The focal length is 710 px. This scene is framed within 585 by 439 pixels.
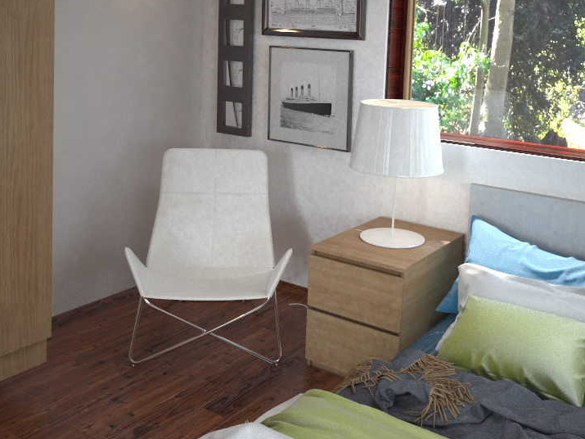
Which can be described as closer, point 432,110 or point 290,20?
point 432,110

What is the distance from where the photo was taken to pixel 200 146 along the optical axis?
13.6 feet

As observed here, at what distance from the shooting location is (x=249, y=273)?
3.36m

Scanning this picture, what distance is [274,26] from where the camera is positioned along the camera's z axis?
3.63 meters

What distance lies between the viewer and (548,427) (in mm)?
1928

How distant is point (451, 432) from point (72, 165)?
2178mm

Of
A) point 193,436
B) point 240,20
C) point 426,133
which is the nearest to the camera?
point 193,436

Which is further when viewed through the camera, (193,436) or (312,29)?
(312,29)

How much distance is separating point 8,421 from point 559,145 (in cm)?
241

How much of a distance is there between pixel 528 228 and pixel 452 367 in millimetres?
960

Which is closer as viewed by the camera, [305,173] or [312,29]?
[312,29]

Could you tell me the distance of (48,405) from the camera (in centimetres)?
280

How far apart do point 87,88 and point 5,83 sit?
1014mm

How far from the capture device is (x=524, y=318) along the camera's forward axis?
243 cm

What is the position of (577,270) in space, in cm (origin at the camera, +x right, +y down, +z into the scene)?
(107, 19, 274)

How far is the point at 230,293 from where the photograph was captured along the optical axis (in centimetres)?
303

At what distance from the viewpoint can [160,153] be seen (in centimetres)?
389

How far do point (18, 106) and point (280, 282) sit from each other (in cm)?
189

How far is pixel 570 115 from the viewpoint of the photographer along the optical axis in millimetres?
3027

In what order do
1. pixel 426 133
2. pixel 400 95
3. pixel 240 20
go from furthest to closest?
pixel 240 20 > pixel 400 95 > pixel 426 133

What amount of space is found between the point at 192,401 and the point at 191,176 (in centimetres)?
108

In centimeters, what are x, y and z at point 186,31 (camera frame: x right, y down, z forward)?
(-59, -103, 385)

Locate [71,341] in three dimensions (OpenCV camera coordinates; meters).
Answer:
(-0.96, 0.52, 3.30)
